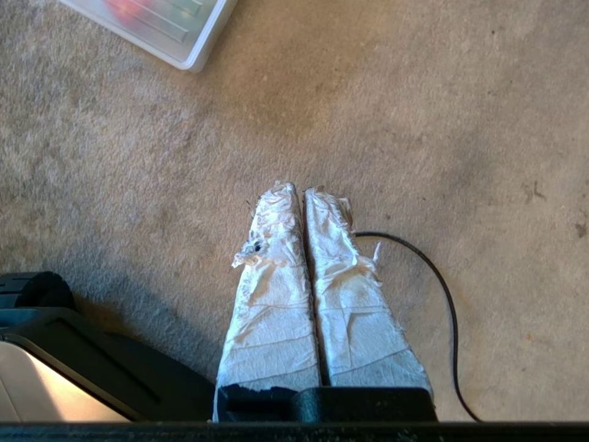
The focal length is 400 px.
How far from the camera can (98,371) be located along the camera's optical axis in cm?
32.4

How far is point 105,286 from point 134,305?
0.157ft

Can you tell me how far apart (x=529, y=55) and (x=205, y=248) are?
0.484m

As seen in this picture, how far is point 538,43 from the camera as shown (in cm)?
51.5

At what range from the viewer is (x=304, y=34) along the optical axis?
501 millimetres

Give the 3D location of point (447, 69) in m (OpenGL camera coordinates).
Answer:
(0.193, 0.192, -0.513)

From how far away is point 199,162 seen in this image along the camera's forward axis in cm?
51.5

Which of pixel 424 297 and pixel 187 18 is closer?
pixel 187 18

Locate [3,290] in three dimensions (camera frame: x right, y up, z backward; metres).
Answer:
(-0.334, -0.079, -0.425)

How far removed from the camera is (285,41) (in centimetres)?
50.1

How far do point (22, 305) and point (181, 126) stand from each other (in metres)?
0.284

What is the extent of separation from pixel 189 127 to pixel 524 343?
54.4 centimetres

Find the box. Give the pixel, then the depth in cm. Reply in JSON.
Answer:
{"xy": [202, 51], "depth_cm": 43.9}

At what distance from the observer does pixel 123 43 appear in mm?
494

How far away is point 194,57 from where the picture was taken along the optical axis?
42.5 cm

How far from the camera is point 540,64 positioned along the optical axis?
0.518m

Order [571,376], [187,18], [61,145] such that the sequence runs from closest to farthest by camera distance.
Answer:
[187,18] → [61,145] → [571,376]

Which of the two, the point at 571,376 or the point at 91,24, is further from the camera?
the point at 571,376
